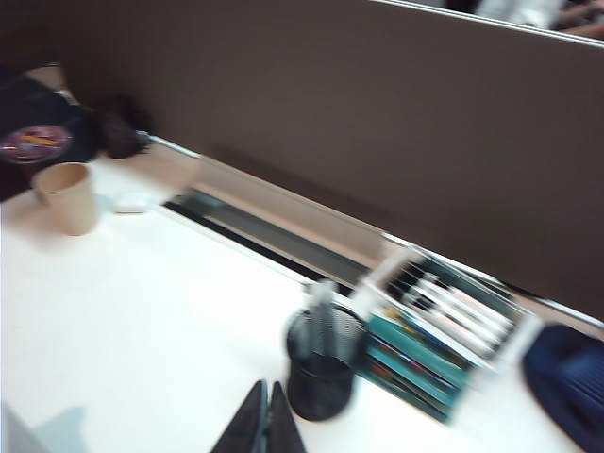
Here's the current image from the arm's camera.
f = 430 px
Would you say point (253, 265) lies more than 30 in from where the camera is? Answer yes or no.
no

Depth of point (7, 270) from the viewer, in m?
around 0.621 m

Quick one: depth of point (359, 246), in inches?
around 26.4 in

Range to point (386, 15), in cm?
around 49.1 cm

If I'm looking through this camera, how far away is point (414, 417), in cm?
around 48.3 cm

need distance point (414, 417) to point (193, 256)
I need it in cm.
around 38.1 cm

